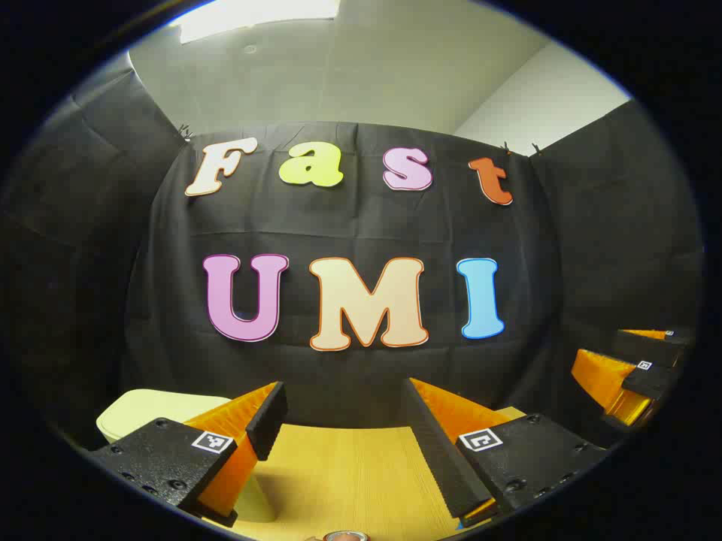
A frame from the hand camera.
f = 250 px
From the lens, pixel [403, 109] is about 154 cm away.
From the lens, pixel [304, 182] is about 75 cm away.
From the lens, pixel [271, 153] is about 77 cm away.
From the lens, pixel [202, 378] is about 61 cm away.
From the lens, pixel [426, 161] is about 79 cm away.
